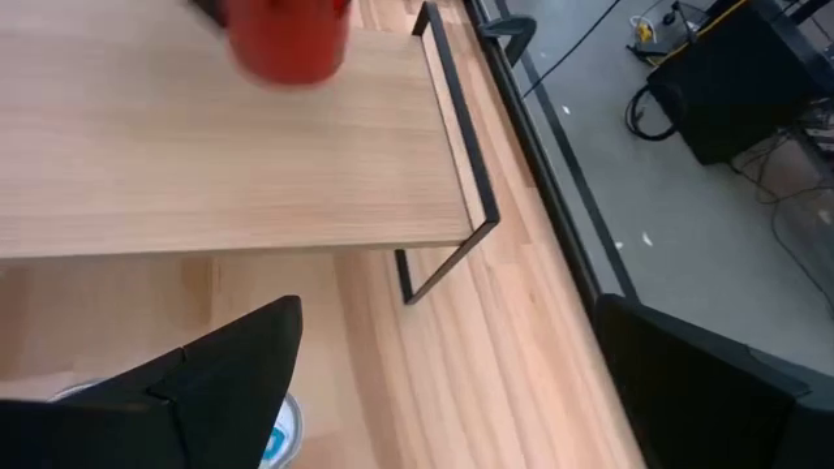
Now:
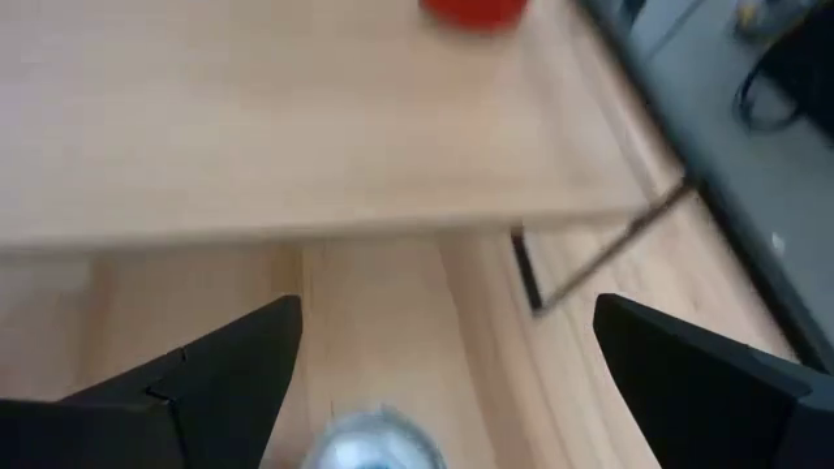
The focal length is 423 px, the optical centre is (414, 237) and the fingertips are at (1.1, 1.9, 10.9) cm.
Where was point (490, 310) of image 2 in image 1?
[370, 300]
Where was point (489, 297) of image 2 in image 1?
[370, 290]
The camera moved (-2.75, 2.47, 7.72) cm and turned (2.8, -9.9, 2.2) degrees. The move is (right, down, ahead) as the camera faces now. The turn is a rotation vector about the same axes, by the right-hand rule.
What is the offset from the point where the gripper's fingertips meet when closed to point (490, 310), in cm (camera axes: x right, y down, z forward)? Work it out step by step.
Match in image 1: (370, 300)
Lens distortion: small
Without the rotation = (370, 300) rotated by (-2.8, 9.9, -2.2) degrees = (446, 321)
Disparity in x = 446 − 490 = -44 px
Pixels from centre = 446 − 414 = 32 px
Depth = (focal length × move right − pixels from centre × move ahead) ÷ disparity = (423 × (-2.75) − 32 × 7.72) ÷ (-44) = (-1163.25 − 247.04) ÷ (-44) = -1410.29 ÷ (-44) = 32.1 cm
Right of the camera = (x − centre x) × depth ÷ focal length = (490 − 414) × 32.1 ÷ 423 = 5.8 cm
Down from the camera = (y − centre y) × depth ÷ focal length = (310 − 237) × 32.1 ÷ 423 = 5.5 cm
Offset = (right, down, depth) − fingertips = (5.8, 5.5, 32.1) − (1.1, 1.9, 10.9) = (4.7, 3.6, 21.2) cm
Between the fingers? no
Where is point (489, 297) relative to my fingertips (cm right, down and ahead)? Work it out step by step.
Match in image 1: (370, 290)
Lens distortion: small
Without the rotation = (370, 290) rotated by (-2.8, 9.9, -2.2) degrees = (446, 311)
Disparity in x = 446 − 489 = -43 px
Pixels from centre = 446 − 414 = 32 px
Depth = (focal length × move right − pixels from centre × move ahead) ÷ disparity = (423 × (-2.75) − 32 × 7.72) ÷ (-43) = (-1163.25 − 247.04) ÷ (-43) = -1410.29 ÷ (-43) = 32.8 cm
Right of the camera = (x − centre x) × depth ÷ focal length = (489 − 414) × 32.8 ÷ 423 = 5.8 cm
Down from the camera = (y − centre y) × depth ÷ focal length = (297 − 237) × 32.8 ÷ 423 = 4.7 cm
Offset = (right, down, depth) − fingertips = (5.8, 4.7, 32.8) − (1.1, 1.9, 10.9) = (4.7, 2.8, 21.9) cm
Between the fingers? no
